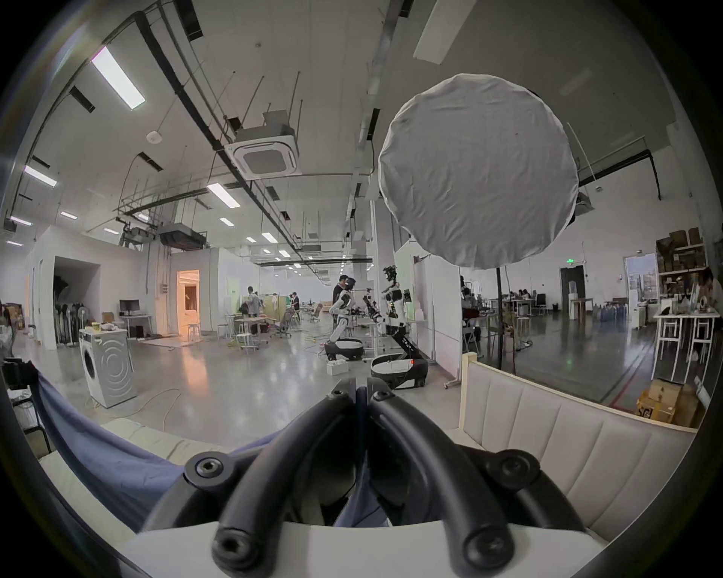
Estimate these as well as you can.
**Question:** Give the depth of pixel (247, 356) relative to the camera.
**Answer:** 403.1 cm

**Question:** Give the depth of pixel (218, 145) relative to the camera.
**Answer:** 234.4 cm

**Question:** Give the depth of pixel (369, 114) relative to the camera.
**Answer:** 286.5 cm

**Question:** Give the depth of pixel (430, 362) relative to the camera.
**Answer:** 324.0 cm

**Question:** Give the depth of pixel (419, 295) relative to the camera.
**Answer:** 391.0 cm

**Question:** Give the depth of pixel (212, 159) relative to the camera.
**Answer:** 419.4 cm

